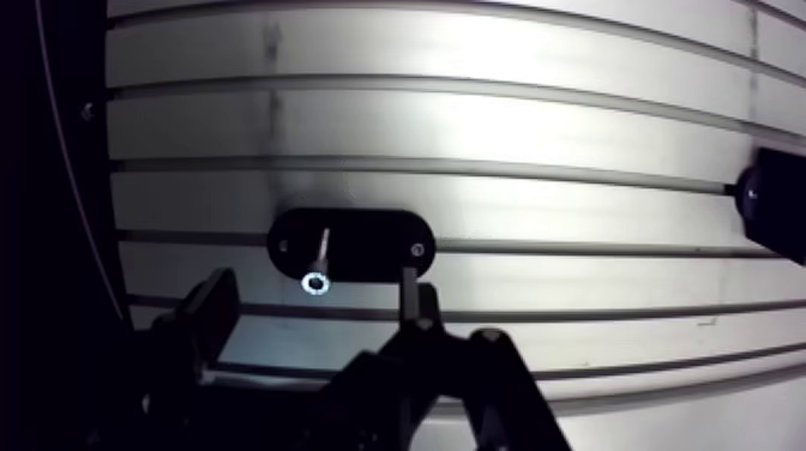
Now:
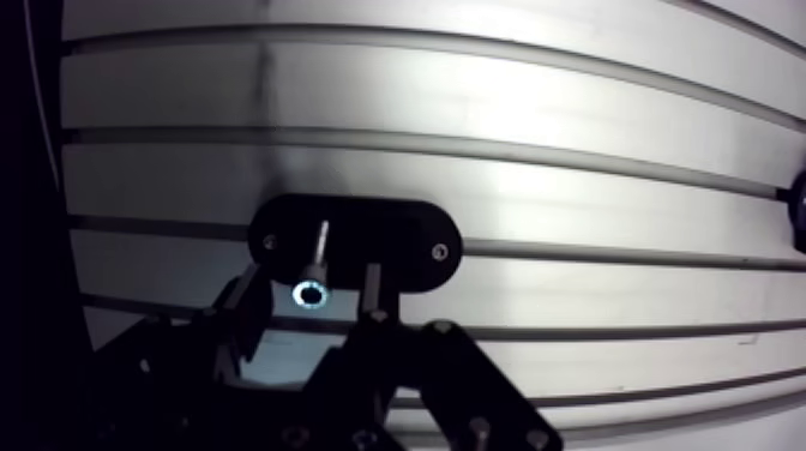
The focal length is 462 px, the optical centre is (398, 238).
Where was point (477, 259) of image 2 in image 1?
[449, 255]
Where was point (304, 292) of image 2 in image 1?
[310, 281]
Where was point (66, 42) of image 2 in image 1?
[110, 89]
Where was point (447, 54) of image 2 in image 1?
[419, 92]
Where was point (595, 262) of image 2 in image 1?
[553, 255]
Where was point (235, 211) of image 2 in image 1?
[255, 223]
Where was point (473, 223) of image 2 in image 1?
[444, 226]
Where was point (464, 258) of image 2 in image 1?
[437, 254]
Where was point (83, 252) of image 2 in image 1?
[129, 260]
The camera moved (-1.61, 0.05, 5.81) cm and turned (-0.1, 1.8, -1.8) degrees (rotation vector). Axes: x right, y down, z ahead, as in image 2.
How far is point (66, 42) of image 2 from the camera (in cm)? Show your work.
In image 1: (110, 89)
Lens distortion: too large to triangulate
Depth ≈ 18.9 cm
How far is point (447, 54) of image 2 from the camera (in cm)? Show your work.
In image 1: (419, 92)
Lens distortion: too large to triangulate
Depth ≈ 20.2 cm
